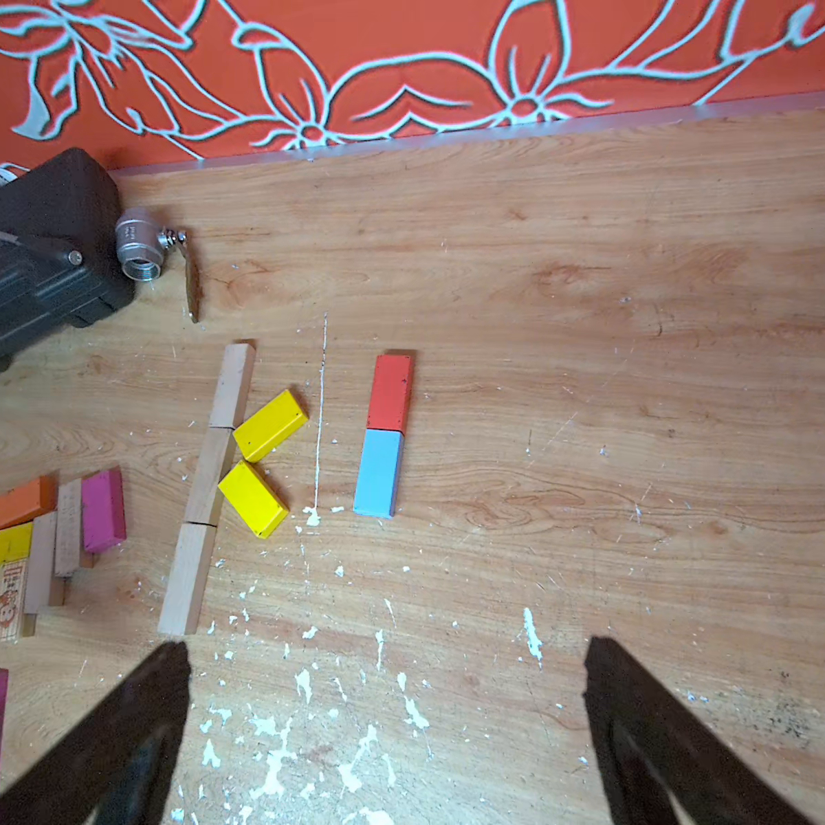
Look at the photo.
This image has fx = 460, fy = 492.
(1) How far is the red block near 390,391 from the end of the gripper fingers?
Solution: I'd put it at 28.8 centimeters.
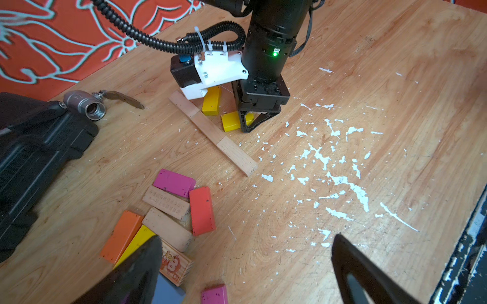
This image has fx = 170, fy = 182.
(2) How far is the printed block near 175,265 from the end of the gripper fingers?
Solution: I'd put it at 18.3 centimeters.
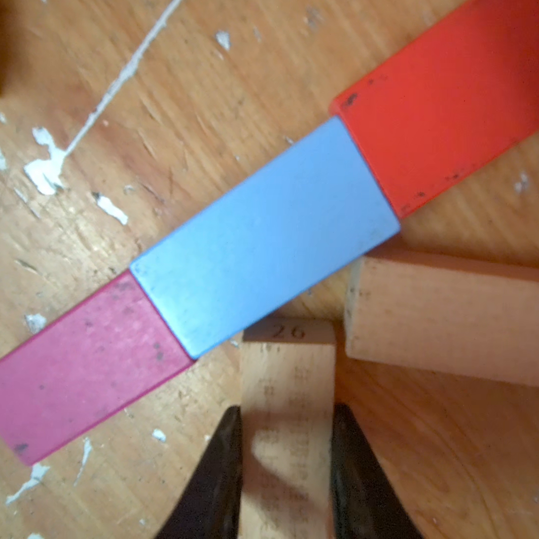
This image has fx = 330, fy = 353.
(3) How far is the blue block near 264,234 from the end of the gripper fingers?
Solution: I'd put it at 5.4 centimeters.
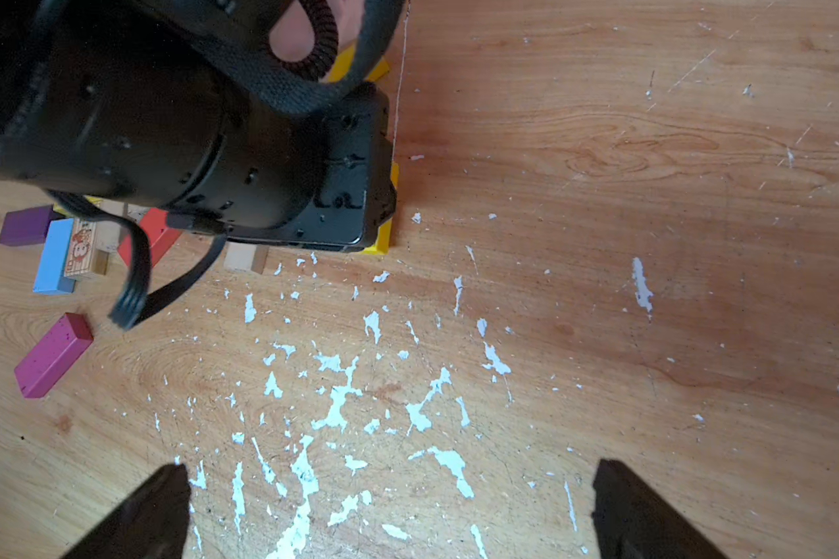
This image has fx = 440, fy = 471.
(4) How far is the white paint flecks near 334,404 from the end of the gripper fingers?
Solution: I'd put it at 19.8 centimeters.
